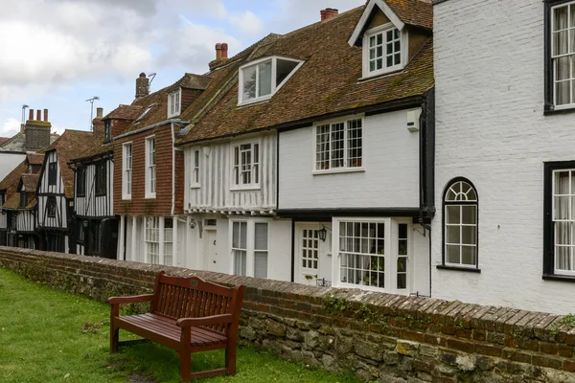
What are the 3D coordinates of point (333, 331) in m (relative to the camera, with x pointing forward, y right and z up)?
(6.84, 0.52, -1.56)

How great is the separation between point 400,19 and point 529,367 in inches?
432

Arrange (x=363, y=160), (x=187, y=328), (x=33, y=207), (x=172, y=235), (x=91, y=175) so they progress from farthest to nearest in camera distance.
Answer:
1. (x=33, y=207)
2. (x=91, y=175)
3. (x=172, y=235)
4. (x=363, y=160)
5. (x=187, y=328)

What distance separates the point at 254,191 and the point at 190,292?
36.8 feet

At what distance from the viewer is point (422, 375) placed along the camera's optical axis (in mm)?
5895

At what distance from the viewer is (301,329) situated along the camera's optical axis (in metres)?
7.23

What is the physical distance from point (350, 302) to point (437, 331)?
1173 millimetres

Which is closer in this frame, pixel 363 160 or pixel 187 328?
pixel 187 328

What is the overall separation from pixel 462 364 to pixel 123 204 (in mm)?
22935

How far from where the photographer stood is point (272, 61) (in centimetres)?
1961

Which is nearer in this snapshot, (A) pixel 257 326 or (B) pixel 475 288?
(A) pixel 257 326

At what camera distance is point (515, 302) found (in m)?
11.4

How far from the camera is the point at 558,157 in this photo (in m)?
10.9

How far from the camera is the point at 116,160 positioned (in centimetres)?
2741

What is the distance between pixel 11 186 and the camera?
44.9 meters

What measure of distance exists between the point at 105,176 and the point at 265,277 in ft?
44.4

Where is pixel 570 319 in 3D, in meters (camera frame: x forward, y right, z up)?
(4.96, 2.29, -1.03)

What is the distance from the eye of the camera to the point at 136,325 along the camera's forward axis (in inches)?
308

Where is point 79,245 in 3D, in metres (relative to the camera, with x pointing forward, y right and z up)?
(32.78, -11.14, -2.89)

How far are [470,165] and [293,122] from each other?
5811mm

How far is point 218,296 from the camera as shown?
737 centimetres

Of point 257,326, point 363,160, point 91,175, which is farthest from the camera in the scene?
point 91,175
